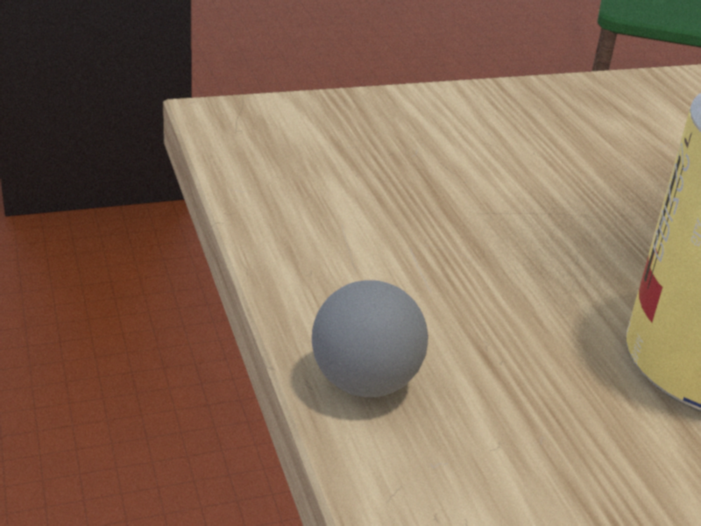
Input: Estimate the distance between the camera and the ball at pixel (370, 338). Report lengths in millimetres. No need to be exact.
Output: 365mm
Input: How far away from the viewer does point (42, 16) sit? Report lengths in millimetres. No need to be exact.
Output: 1949mm
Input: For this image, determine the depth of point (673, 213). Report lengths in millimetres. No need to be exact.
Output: 380mm
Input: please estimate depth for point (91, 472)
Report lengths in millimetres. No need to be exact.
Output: 1596mm
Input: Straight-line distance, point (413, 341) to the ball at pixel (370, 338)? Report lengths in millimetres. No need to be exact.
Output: 17mm
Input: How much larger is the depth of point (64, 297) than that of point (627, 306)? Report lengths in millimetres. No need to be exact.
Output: 1495mm
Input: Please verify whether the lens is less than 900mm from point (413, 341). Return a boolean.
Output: True
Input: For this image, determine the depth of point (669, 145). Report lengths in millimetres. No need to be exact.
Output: 585mm
